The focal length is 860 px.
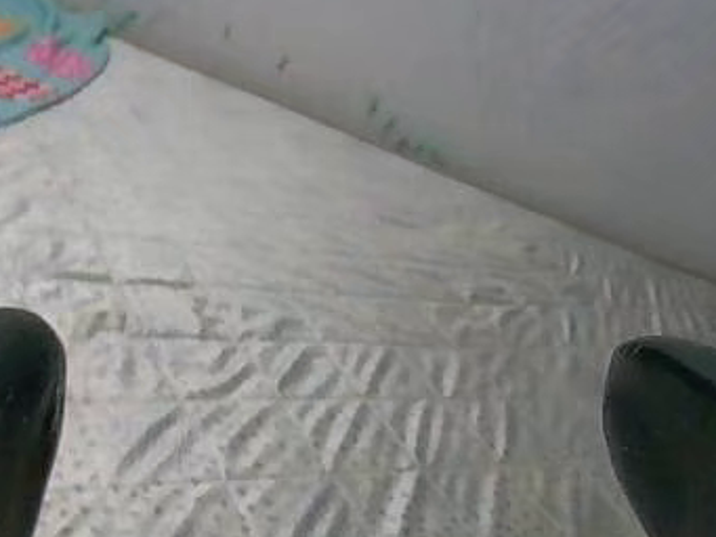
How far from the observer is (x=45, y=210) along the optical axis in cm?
89.8

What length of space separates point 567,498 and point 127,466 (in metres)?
0.397

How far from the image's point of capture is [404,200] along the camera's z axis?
51.25 inches

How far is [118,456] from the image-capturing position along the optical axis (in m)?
0.606

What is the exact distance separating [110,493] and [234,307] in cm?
30.8

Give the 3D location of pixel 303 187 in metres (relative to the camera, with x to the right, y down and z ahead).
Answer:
(-0.078, -0.112, 1.209)

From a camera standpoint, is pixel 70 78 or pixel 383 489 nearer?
pixel 383 489

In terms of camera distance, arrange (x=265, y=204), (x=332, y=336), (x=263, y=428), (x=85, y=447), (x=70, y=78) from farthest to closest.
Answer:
(x=70, y=78) > (x=265, y=204) > (x=332, y=336) > (x=263, y=428) > (x=85, y=447)

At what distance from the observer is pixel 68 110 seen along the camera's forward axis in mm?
1174

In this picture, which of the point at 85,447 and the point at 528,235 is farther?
the point at 528,235

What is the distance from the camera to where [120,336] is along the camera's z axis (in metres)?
0.740

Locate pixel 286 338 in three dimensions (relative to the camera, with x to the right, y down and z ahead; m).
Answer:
(-0.071, 0.070, 0.834)

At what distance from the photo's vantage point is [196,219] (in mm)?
1001

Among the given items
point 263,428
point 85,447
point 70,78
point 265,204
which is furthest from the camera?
point 70,78

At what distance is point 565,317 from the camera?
44.16 inches

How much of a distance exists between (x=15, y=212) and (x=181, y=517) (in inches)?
17.43

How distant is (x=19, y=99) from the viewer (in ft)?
3.767

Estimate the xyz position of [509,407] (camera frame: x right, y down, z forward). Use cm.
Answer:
(15.1, 14.2, 87.2)

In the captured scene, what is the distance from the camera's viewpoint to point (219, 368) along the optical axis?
75.0 centimetres

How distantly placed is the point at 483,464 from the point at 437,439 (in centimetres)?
4.6

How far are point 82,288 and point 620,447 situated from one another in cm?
74.4

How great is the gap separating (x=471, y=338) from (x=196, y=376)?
36.3 centimetres

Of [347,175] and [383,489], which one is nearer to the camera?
[383,489]
